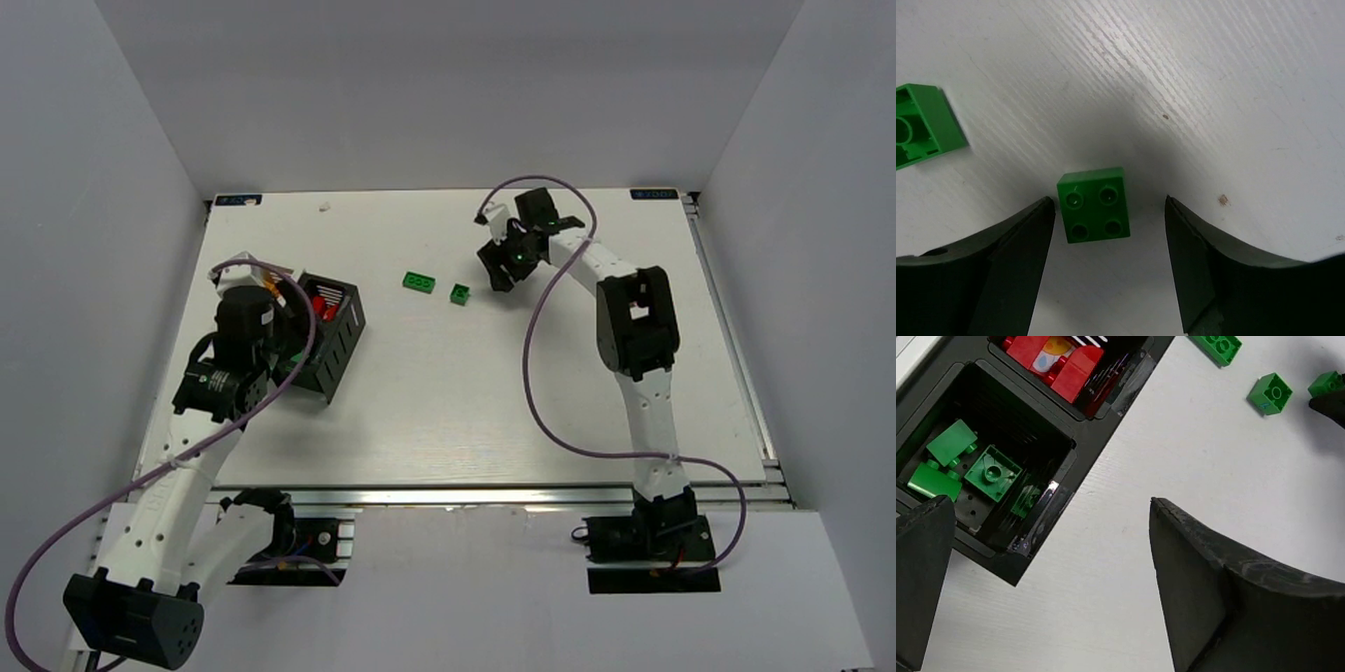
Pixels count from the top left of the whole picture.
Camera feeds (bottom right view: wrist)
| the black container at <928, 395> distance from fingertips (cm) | 10.2 |
